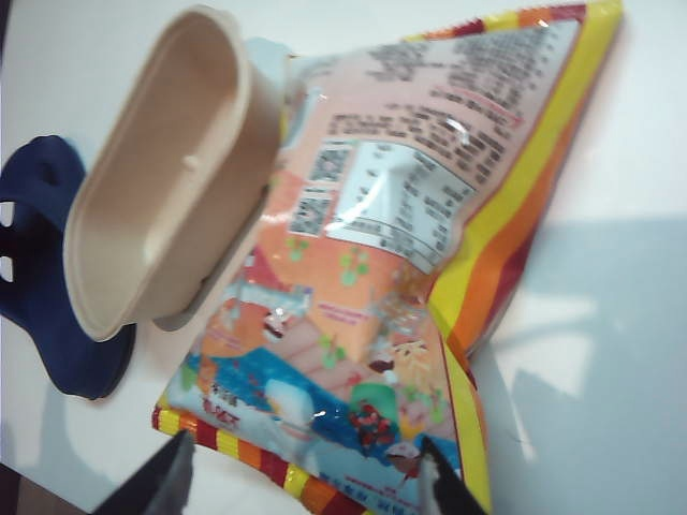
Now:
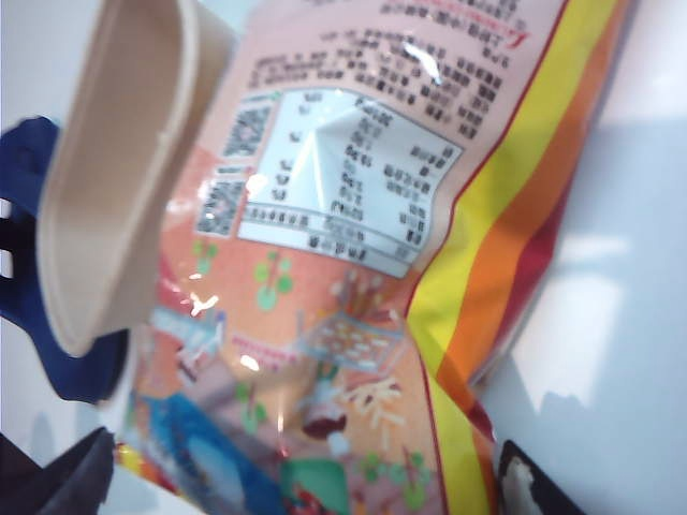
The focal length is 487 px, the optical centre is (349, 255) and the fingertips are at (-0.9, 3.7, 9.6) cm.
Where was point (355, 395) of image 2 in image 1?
[399, 349]
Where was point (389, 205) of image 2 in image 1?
[426, 223]
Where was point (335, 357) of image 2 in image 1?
[387, 322]
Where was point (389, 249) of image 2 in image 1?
[425, 253]
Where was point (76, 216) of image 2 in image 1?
[101, 222]
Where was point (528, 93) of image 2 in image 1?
[519, 158]
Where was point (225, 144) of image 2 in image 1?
[311, 172]
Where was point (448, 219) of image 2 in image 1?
[459, 237]
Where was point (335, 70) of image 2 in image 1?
[399, 131]
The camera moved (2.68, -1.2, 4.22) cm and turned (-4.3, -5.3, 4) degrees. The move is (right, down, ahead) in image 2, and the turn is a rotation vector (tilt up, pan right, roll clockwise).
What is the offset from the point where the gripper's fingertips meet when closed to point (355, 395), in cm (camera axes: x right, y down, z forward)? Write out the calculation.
In image 1: (399, 349)
Lens distortion: small
With the camera's turn undone = (399, 349) rotated by (4.3, 5.3, -4) degrees = (449, 307)
Parallax in x = 449 - 355 = 94 px
Pixels from centre = 449 - 349 = 100 px
Depth = (focal length * move right - pixels from centre * move ahead) / parallax = (487 * 2.68 - 100 * 4.22) / 94 = (1305.16 - 422) / 94 = 883.16 / 94 = 9.4 cm
Right of the camera = (x - centre x) * depth / focal length = (355 - 349) * 9.4 / 487 = 0.1 cm
Down from the camera = (y - centre y) * depth / focal length = (395 - 255) * 9.4 / 487 = 2.7 cm
Offset = (right, down, depth) - fingertips = (0.1, 2.7, 9.4) - (-0.9, 3.7, 9.6) = (1.0, -1.0, -0.2) cm
Between the fingers? yes
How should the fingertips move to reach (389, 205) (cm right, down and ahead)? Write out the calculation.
In image 1: (426, 223)
Lens distortion: small
With the camera's turn undone = (426, 223) rotated by (4.3, 5.3, -4) degrees = (470, 178)
Parallax in x = 470 - 389 = 81 px
Pixels from centre = 470 - 349 = 121 px
Depth = (focal length * move right - pixels from centre * move ahead) / parallax = (487 * 2.68 - 121 * 4.22) / 81 = (1305.16 - 510.62) / 81 = 794.54 / 81 = 9.8 cm
Right of the camera = (x - centre x) * depth / focal length = (389 - 349) * 9.8 / 487 = 0.8 cm
Down from the camera = (y - centre y) * depth / focal length = (205 - 255) * 9.8 / 487 = -1.0 cm
Offset = (right, down, depth) - fingertips = (0.8, -1.0, 9.8) - (-0.9, 3.7, 9.6) = (1.7, -4.7, 0.2) cm
Between the fingers? no
